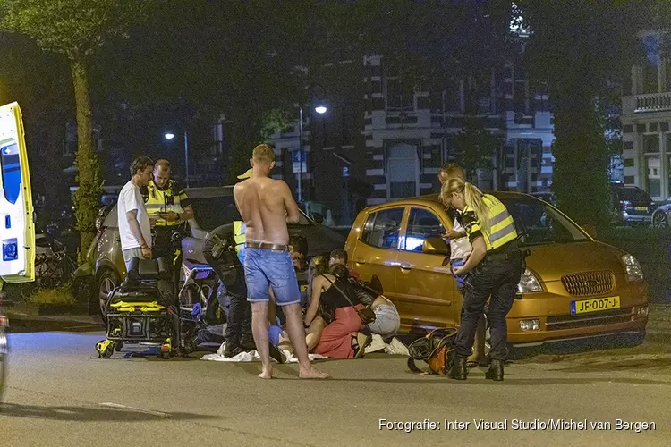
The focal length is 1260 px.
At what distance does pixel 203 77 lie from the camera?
40531 millimetres

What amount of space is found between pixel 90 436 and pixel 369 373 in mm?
3668

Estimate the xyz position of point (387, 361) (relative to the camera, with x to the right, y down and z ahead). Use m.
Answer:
(0.50, 1.32, 12.04)

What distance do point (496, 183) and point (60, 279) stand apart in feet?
137

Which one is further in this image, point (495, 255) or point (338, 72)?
point (338, 72)

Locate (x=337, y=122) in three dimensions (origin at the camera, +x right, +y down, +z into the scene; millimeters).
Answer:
(118, -5355, 66250)

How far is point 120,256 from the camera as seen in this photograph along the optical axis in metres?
16.9

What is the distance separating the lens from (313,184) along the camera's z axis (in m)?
68.0

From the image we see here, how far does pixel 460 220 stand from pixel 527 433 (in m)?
2.97

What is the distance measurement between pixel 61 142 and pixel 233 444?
52.8 metres

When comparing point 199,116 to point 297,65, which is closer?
point 297,65

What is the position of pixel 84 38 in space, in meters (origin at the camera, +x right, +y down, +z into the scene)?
(-4.13, -3.04, 20.67)

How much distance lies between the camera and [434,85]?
43156 mm

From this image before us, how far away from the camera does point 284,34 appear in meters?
40.1

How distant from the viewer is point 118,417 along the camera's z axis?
8.70 m

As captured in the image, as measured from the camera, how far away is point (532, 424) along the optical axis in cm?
811

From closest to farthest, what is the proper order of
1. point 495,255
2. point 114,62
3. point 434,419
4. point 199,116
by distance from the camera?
point 434,419 < point 495,255 < point 114,62 < point 199,116

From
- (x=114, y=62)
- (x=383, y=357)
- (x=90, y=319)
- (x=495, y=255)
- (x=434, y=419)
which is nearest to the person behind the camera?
(x=434, y=419)

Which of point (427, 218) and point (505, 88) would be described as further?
point (505, 88)

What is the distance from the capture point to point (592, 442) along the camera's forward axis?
7406mm

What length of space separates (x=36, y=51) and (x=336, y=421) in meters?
32.1

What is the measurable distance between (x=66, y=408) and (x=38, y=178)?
55.4 meters

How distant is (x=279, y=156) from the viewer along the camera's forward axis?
70375 millimetres
